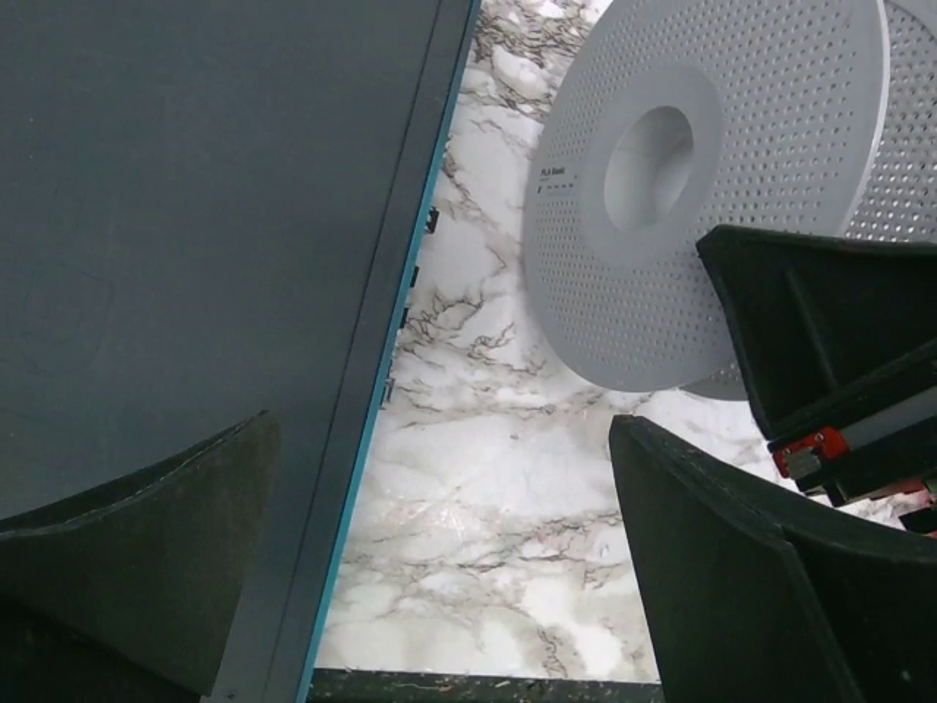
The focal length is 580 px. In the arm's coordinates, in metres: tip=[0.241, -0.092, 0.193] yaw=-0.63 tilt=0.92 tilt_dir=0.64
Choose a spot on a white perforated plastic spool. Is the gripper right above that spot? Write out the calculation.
White perforated plastic spool: at (721, 110)
Spot straight below the gripper: (356, 394)
Gap right in the picture ≈ 0.121 m
Gap up in the picture ≈ 0.113 m
Picture right, in the arm's axes = (cos(yaw), sin(yaw)) = (cos(-0.63), sin(-0.63)) = (0.808, -0.589)
Picture up, in the arm's axes = (-sin(yaw), cos(yaw)) = (0.589, 0.808)
Move = gap right × picture right + gap up × picture up = 0.121 × (0.808, -0.589) + 0.113 × (0.589, 0.808) = (0.164, 0.020) m
Target = tip + move = (0.241, -0.092) + (0.164, 0.020) = (0.405, -0.072) m
Distance to move = √(0.164² + 0.020²) = 0.165 m
Lined up (within 0.02 m)? 0.165 ≥ 0.02, so no
